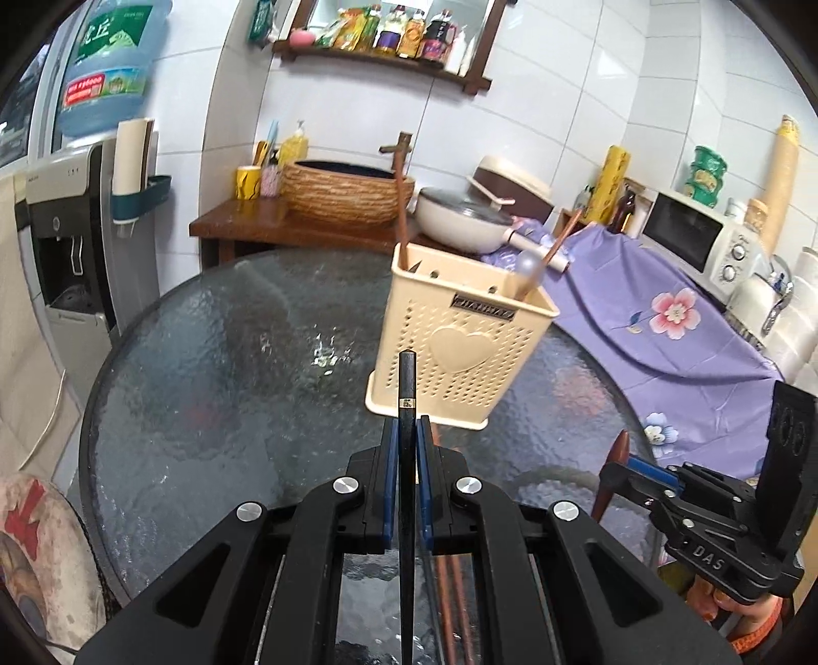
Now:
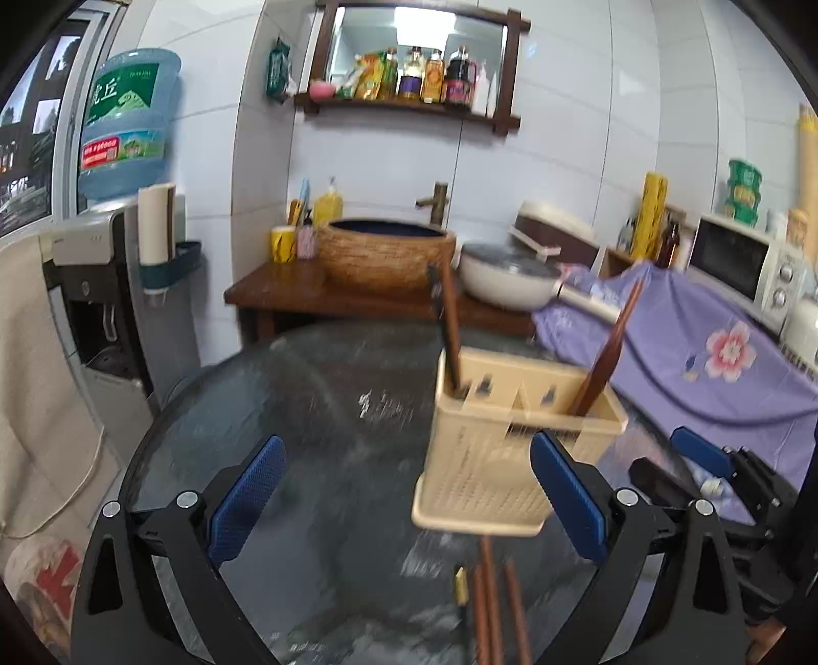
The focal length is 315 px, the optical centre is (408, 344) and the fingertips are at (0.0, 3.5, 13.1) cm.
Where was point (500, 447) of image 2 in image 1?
[446, 316]
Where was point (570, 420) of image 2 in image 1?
[509, 300]
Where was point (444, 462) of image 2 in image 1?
[396, 334]
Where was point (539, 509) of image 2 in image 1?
[481, 403]
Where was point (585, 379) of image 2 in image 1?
[523, 280]
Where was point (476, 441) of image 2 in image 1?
[425, 310]
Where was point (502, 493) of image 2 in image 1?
[449, 377]
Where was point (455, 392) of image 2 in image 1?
[406, 268]
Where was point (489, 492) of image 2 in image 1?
[437, 374]
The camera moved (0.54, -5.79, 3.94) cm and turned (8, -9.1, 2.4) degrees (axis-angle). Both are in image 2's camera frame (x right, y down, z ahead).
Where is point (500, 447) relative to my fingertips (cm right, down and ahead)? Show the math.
Same point in image 1: (446, 316)
Lens distortion: too large to triangulate
Estimated depth ≈ 19.7 cm
Right of the camera ≈ 6.2 cm
Down from the camera ≈ 7.0 cm
From the fingertips = (right, down, depth) - fingertips = (6.2, 7.0, 19.7) - (0.0, 3.5, 13.1) = (6.2, 3.5, 6.6) cm
Between the fingers? no
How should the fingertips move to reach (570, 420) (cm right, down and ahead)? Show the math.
Same point in image 1: (509, 300)
Lens distortion: too large to triangulate
Estimated depth ≈ 18.2 cm
Right of the camera ≈ 10.6 cm
Down from the camera ≈ 5.0 cm
From the fingertips = (right, down, depth) - fingertips = (10.6, 5.0, 18.2) - (0.0, 3.5, 13.1) = (10.6, 1.5, 5.1) cm
Between the fingers? no
